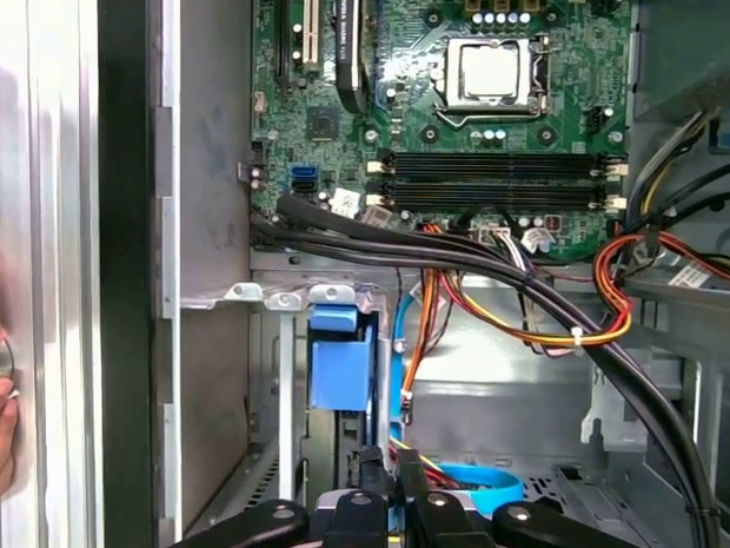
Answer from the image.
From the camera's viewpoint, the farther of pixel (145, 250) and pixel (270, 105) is pixel (270, 105).
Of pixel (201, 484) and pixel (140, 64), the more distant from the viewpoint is pixel (201, 484).
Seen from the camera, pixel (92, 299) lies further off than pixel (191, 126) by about 11.6 centimeters.
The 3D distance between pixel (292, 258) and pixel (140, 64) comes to 18.4 centimeters.
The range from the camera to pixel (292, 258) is 33.3 centimeters.
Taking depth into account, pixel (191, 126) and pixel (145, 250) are 9.8 centimeters apart.
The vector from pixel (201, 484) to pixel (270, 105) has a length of 23.9 centimeters.
